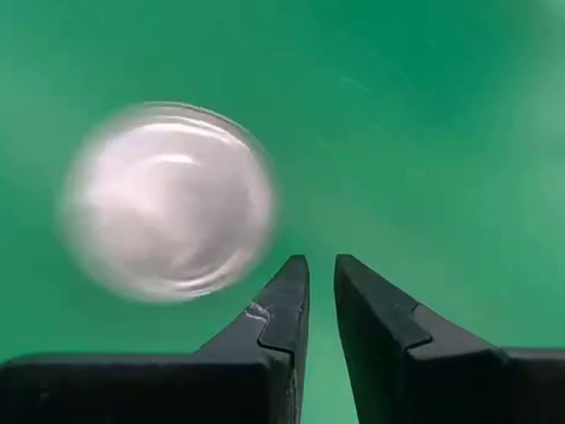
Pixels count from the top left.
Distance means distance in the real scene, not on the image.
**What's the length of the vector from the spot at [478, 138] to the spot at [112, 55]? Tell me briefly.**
roughly 23.0 cm

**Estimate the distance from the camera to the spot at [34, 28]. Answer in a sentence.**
The spot at [34, 28] sits about 20.6 cm away.

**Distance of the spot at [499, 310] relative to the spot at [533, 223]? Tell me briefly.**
About 6.4 cm, straight-line.

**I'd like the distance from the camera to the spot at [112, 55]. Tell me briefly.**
Around 21.2 cm.

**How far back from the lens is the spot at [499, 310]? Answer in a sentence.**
It's roughly 24.7 cm from the lens.

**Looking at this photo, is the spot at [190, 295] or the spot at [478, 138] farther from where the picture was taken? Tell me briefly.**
the spot at [478, 138]

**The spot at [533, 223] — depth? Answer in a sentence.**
I'd say 25.4 cm.

